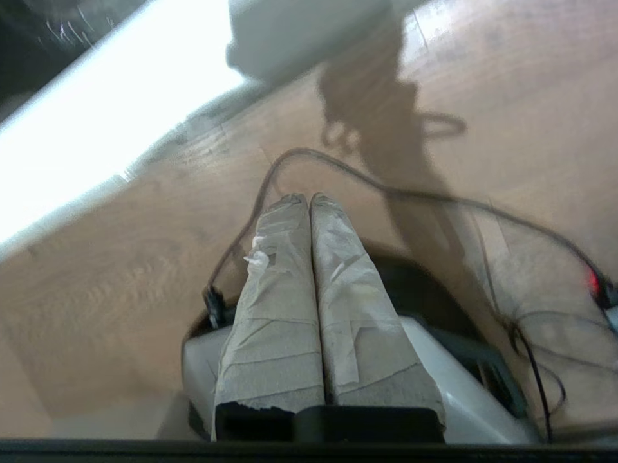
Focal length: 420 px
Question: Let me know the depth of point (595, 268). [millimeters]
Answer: Approximately 768 millimeters.

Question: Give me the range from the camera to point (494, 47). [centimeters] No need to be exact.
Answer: 62 centimeters from the camera.

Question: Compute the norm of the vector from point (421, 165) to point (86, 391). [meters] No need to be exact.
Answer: Best guess: 1.17 meters.

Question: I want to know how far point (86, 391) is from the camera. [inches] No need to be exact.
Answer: About 48 inches.

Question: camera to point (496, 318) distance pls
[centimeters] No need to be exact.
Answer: I'd say 85 centimeters.

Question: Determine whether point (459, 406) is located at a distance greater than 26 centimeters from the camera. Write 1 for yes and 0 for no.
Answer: 1

